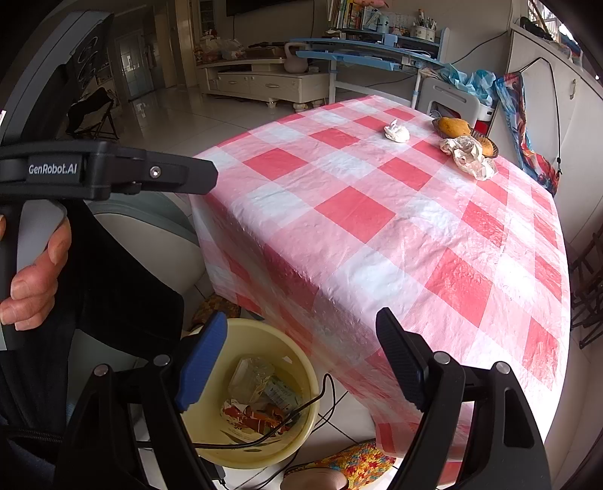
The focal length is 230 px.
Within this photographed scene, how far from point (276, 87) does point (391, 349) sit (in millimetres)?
1784

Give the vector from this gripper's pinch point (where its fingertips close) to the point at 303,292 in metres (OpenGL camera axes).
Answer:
(0.000, 0.008, -0.038)

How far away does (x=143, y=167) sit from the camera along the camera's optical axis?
74 mm

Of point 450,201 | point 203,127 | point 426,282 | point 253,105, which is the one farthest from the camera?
point 253,105

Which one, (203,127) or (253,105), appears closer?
(203,127)

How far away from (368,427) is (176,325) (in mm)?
453

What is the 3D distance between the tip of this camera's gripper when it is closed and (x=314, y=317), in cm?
6.0

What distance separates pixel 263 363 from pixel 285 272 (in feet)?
1.02

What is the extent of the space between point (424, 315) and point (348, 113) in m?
0.37

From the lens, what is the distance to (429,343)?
12.5 centimetres

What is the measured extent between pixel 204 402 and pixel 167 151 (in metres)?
1.48

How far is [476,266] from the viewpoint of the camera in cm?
16.2

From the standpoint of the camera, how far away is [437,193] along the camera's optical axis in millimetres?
224

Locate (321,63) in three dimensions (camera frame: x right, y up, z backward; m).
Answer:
(0.141, 1.353, -1.244)

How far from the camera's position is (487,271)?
158 mm

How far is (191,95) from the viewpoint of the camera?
2.19 meters

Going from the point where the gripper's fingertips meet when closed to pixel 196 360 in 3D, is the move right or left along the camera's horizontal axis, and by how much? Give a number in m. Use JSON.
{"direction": "left", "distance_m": 0.041}

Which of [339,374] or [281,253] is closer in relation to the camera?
[281,253]

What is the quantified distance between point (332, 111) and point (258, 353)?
46.9 cm

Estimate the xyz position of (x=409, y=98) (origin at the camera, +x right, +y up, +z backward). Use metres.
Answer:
(0.655, 0.940, -1.064)

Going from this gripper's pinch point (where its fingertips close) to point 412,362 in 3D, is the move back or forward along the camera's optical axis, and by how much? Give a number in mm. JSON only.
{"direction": "back", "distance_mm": 57}

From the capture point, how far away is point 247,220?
191 mm

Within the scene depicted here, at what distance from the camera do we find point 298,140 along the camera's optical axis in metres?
0.28

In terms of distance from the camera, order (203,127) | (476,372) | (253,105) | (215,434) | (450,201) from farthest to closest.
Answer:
(253,105) → (203,127) → (215,434) → (450,201) → (476,372)

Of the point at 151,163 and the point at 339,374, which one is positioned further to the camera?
the point at 339,374

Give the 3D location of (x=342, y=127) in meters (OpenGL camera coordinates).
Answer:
(0.062, 0.194, -0.318)

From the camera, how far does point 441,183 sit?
0.24 m
